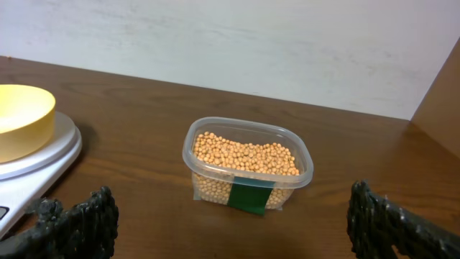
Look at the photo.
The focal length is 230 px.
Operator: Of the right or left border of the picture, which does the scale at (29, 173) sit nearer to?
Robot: Left
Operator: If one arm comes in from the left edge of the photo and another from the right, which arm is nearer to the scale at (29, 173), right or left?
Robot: Left
